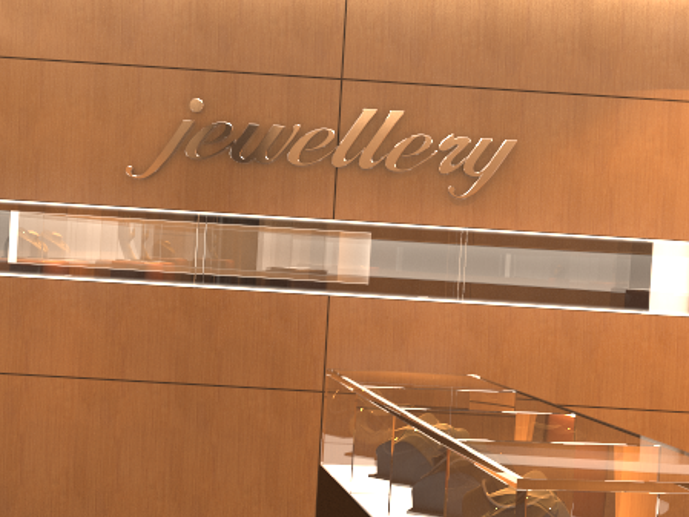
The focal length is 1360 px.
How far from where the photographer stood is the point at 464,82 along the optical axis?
7.24m

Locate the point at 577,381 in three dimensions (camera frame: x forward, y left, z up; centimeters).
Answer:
(723, -125, -66)

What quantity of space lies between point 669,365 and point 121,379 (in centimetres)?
293

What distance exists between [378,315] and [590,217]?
1248 millimetres

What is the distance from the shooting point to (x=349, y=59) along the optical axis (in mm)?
7247

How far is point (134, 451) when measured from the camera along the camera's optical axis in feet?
23.8

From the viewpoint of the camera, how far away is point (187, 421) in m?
7.26

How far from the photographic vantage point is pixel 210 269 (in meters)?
7.26

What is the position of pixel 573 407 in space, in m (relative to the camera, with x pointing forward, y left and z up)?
(7.24, -1.23, -0.80)

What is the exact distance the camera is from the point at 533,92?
724 centimetres

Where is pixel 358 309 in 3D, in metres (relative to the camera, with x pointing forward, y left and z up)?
(7.25, -0.08, -0.27)

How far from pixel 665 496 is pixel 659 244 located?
177 inches

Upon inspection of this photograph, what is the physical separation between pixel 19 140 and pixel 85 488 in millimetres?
1874

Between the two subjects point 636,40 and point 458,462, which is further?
point 636,40

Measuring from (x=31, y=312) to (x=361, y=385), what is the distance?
3116mm

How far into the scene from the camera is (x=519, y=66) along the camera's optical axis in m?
7.24

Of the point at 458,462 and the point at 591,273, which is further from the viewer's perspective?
the point at 591,273

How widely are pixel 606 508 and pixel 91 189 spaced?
4.87 metres

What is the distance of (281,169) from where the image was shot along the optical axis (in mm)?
7254

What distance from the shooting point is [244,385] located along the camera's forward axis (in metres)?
7.26
